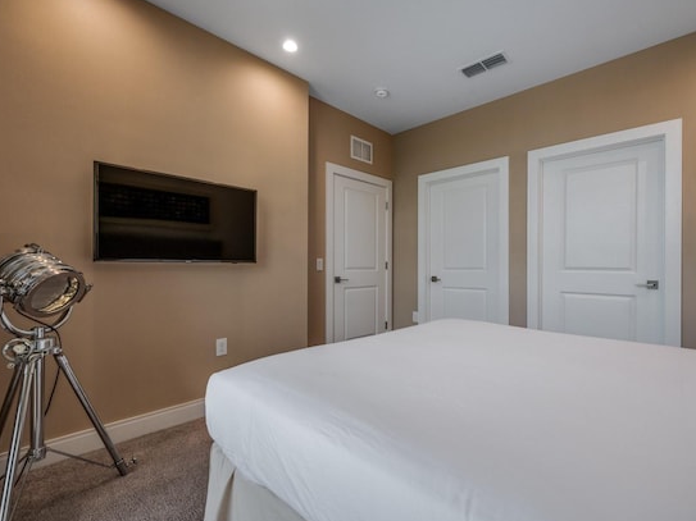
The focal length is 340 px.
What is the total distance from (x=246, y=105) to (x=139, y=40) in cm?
71

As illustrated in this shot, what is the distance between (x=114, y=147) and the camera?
82.7 inches

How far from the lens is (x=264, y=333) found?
9.06 feet

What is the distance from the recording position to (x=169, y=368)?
2.30m

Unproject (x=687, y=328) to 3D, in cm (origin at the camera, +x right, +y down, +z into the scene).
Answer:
(239, 48, 226)

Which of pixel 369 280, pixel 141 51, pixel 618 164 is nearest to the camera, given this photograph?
pixel 141 51

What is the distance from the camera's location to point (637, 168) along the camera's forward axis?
8.37 ft

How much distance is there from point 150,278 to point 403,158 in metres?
2.95

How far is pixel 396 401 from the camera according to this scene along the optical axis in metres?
0.93

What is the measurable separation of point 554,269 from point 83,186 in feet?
11.3

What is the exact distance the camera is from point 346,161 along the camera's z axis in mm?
3616

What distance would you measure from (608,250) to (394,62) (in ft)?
7.57

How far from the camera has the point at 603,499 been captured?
20.5 inches

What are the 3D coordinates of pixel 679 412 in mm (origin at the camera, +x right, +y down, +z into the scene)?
(836, 383, 810)

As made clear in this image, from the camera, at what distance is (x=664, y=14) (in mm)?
2083

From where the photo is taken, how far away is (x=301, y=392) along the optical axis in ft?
3.29

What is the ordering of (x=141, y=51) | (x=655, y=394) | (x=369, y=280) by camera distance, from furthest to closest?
(x=369, y=280) → (x=141, y=51) → (x=655, y=394)

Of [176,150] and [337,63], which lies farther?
[337,63]

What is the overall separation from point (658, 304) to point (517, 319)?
1.04 meters

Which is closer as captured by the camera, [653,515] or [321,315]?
[653,515]

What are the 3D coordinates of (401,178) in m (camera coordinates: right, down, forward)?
(0.66, -0.98, 4.09)

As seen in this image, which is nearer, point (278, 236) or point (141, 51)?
point (141, 51)

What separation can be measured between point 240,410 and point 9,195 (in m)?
1.70
